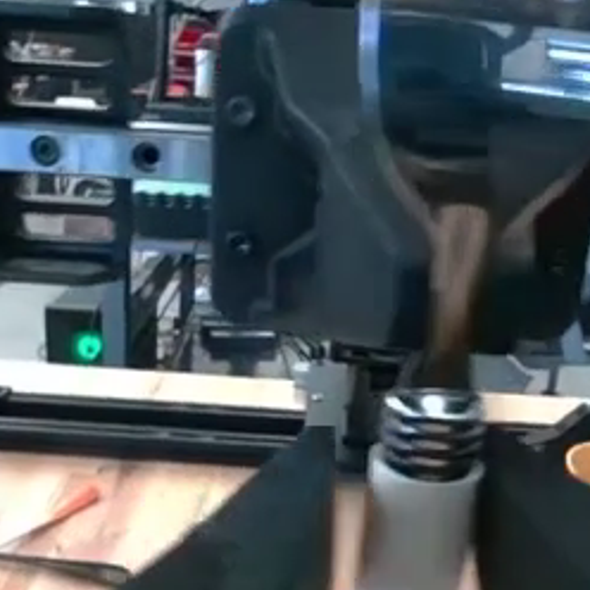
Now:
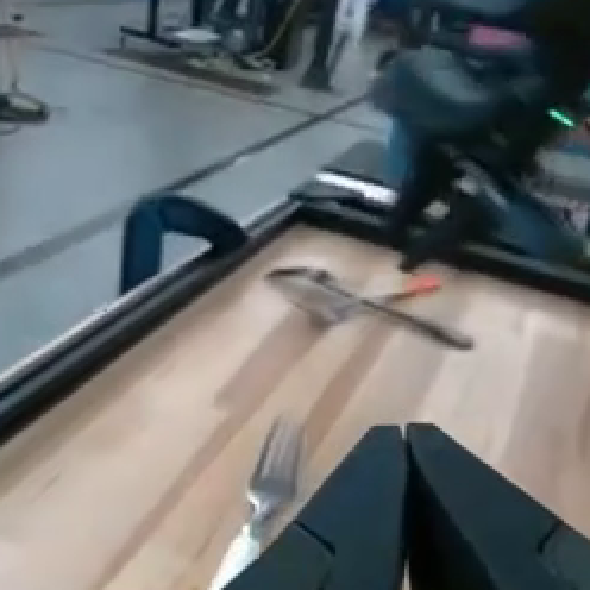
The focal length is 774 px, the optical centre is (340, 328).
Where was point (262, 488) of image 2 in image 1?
out of view
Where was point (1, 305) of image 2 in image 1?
out of view
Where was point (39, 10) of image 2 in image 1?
out of view
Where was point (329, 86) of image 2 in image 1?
hidden
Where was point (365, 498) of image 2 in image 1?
on the gripper
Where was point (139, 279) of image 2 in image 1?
out of view
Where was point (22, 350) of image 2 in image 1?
out of view
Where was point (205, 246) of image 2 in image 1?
out of view
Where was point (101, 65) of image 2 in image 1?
out of view
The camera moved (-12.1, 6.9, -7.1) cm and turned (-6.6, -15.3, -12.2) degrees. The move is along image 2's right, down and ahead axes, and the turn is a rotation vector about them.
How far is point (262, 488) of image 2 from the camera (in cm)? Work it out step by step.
Same point in image 1: out of view, so can't triangulate
Estimated depth: about 39.0 cm
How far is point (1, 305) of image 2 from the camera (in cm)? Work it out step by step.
Same point in image 1: out of view, so can't triangulate
Estimated depth: about 224.3 cm
